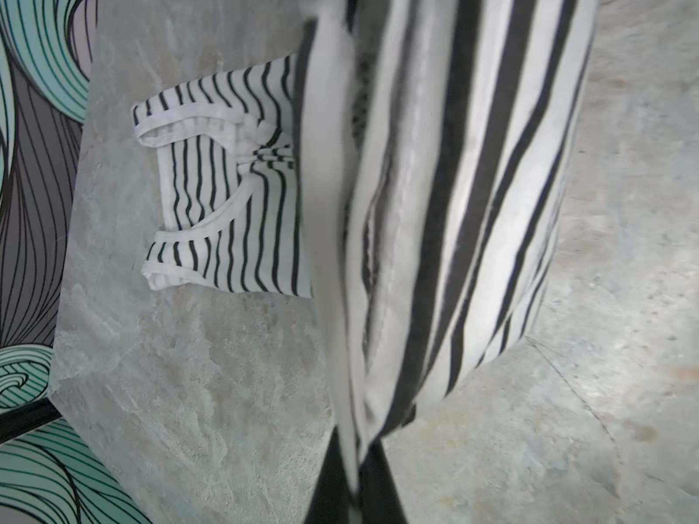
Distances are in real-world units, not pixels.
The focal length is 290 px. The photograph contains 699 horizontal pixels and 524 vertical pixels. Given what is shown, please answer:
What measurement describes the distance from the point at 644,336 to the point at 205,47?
1.369 feet

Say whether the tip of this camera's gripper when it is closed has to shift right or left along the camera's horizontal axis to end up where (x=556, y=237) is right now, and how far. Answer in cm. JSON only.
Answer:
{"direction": "right", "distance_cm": 13.2}

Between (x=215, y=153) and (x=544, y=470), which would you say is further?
(x=215, y=153)

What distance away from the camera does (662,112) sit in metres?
0.16

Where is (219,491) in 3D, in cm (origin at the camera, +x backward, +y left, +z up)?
(-34.4, 15.3, -25.3)

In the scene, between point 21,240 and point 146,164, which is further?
point 21,240

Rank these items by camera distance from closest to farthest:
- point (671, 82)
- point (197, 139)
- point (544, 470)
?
point (671, 82)
point (544, 470)
point (197, 139)

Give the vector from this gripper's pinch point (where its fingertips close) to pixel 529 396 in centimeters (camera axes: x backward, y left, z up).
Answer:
(-10.8, -12.5, -3.5)

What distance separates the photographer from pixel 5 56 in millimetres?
328

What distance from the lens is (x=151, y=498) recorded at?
40.8 centimetres

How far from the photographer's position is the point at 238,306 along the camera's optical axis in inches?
12.07

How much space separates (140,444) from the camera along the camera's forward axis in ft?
1.33

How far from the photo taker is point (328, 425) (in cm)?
27.2

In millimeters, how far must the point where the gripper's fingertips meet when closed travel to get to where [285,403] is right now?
224

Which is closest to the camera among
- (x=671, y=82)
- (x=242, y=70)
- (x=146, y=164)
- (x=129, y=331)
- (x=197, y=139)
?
(x=671, y=82)

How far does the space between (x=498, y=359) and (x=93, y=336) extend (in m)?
0.53

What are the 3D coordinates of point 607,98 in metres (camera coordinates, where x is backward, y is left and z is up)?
(-0.172, -0.151, 0.089)

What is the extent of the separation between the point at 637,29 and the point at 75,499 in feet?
2.42

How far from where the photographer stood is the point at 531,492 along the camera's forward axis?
0.674 feet

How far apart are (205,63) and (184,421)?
378mm

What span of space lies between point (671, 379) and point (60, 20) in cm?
64.2

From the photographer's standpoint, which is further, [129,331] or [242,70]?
[129,331]

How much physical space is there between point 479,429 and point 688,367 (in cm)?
12.6

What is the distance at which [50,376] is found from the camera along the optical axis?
0.50 metres

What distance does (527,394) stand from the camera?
0.20 meters

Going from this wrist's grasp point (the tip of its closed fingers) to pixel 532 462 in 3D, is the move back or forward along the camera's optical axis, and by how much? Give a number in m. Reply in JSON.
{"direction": "forward", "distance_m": 0.111}

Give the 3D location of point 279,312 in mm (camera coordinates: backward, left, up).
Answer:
(-285, 67, -46)
